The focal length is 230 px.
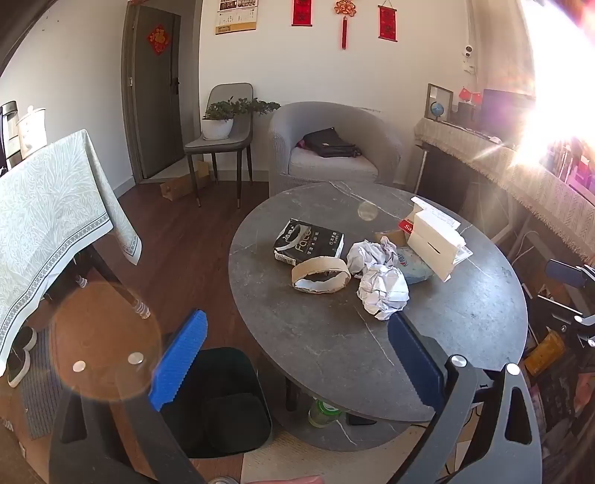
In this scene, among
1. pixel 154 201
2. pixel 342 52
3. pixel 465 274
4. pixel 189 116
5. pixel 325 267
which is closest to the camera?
pixel 325 267

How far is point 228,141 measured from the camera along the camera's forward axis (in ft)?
4.107

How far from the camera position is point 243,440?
0.406 metres

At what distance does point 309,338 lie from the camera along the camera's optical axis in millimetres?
195

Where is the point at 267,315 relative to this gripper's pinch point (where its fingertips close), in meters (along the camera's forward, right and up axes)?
(0.084, -0.027, -0.032)

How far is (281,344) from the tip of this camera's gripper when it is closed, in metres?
0.079

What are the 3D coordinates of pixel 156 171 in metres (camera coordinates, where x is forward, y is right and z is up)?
(2.088, -1.541, 0.829)

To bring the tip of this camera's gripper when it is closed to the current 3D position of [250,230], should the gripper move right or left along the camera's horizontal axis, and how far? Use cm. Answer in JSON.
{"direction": "left", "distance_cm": 6.5}

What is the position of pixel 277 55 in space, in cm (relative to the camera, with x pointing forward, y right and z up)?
(119.4, -12.7, 135.2)

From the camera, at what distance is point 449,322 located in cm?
20.4

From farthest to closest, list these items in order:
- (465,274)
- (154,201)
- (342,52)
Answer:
(154,201) > (342,52) > (465,274)

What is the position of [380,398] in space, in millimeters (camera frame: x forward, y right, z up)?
(146, 69, -123)

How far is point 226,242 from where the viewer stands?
1152 mm

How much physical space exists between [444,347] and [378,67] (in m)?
1.762

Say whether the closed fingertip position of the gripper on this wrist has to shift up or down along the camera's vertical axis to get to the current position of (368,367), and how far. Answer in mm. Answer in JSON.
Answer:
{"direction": "down", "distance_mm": 70}

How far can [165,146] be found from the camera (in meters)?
2.135

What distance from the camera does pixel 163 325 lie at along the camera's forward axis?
2.391 ft

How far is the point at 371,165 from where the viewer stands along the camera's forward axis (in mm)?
1160

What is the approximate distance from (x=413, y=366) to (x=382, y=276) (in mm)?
140

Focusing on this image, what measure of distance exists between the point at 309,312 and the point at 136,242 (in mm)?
600

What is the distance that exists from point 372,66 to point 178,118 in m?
2.244

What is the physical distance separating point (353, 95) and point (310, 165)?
2.609 ft

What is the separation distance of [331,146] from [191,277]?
102.2cm

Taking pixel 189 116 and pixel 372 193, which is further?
pixel 189 116

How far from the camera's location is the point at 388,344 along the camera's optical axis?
0.188 meters

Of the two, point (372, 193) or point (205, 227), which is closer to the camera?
point (372, 193)
